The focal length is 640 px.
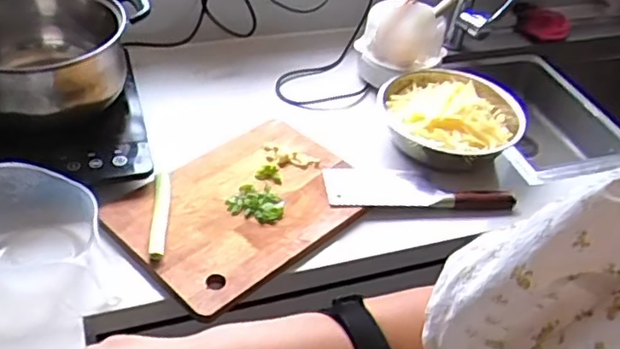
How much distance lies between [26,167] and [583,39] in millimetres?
1146

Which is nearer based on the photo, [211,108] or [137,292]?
[137,292]

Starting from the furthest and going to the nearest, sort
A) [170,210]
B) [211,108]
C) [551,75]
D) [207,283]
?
[551,75]
[211,108]
[170,210]
[207,283]

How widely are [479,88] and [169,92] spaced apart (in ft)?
1.770

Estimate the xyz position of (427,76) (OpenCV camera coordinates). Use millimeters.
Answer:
(202, -168, 1103)

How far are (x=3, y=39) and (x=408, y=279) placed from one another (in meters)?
0.744

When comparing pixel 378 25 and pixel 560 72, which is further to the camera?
pixel 560 72

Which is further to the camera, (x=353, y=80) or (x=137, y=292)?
(x=353, y=80)

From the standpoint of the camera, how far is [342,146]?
1015 mm

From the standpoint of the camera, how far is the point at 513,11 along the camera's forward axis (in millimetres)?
1318

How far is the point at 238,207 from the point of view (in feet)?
2.927

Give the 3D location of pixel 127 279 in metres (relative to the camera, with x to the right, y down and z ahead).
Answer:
(-0.231, 0.132, 0.796)

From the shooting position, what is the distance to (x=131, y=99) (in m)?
1.118

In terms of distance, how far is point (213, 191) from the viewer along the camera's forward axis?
0.926m

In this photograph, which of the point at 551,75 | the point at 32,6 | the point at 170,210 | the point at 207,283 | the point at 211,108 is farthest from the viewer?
the point at 551,75

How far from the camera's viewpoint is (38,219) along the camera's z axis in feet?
2.825

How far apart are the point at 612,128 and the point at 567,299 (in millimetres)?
1106

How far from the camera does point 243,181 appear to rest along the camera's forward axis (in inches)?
37.28

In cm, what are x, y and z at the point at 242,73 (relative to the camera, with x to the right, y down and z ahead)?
(-13.0, -19.4, 121.6)

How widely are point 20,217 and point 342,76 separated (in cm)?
60.6

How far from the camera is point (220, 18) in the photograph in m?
1.172

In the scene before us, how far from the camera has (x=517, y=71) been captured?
1316 mm

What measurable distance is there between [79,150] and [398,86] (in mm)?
530
